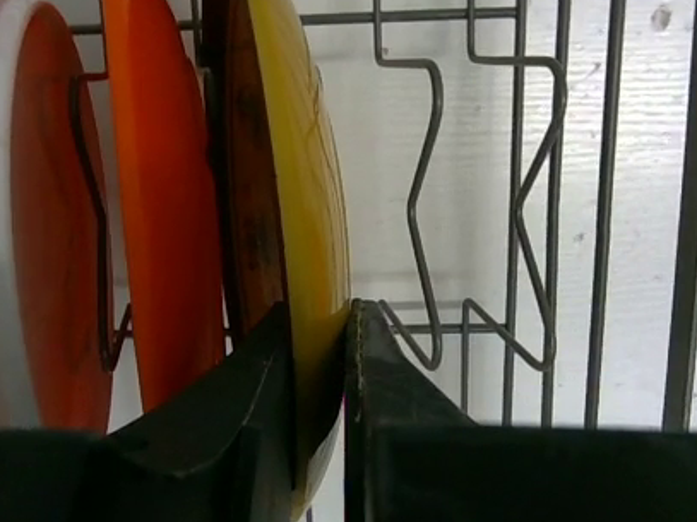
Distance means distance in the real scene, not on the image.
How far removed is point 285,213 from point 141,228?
30mm

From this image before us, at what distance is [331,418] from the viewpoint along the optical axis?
0.426 ft

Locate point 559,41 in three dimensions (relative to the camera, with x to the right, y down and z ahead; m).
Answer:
(0.074, -0.077, 0.232)

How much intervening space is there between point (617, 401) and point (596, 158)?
0.098 m

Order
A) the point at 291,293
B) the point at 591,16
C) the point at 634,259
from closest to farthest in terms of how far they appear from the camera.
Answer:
the point at 291,293
the point at 591,16
the point at 634,259

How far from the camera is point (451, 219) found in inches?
9.90

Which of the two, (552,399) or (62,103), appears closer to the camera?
(62,103)

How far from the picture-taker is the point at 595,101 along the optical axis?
23.7cm

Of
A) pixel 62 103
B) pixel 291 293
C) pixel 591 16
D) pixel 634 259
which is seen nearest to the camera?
pixel 291 293

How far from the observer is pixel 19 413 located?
0.122 metres

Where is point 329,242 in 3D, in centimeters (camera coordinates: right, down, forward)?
(-0.4, -0.4, 12.9)

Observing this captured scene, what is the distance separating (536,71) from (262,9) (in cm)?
13.5

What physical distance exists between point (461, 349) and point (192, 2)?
0.163m

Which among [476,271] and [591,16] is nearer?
[591,16]

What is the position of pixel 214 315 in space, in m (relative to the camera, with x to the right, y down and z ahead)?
(-0.033, 0.014, 0.167)

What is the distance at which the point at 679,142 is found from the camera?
0.787ft

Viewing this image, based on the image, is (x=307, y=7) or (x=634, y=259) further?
(x=634, y=259)

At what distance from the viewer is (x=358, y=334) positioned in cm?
11.9

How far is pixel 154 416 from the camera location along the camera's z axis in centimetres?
8.5

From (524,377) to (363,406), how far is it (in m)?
0.194

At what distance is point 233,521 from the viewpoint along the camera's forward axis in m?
0.067

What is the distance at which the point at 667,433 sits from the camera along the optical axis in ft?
0.114

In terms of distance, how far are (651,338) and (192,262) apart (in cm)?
18.9
